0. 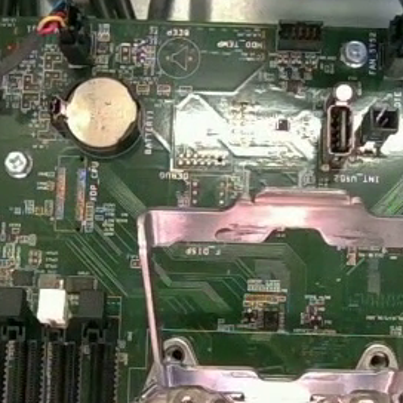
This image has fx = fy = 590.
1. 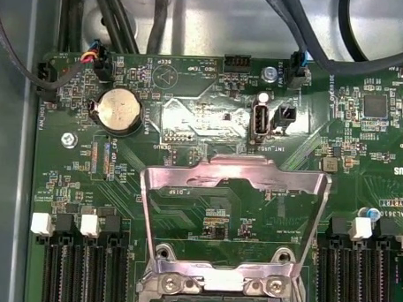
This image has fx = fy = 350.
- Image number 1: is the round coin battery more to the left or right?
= left
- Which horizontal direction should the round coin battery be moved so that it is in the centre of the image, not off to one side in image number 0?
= right
